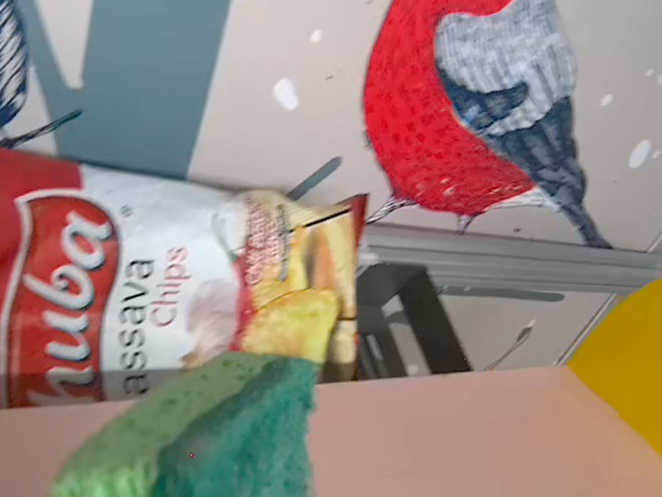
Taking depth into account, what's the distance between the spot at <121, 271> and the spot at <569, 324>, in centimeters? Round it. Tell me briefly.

Looks like 63 centimetres.

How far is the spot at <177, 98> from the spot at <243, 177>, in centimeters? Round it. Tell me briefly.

Roughly 8 centimetres in a straight line.

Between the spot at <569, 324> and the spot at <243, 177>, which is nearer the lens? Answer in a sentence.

The spot at <243, 177> is nearer the lens.

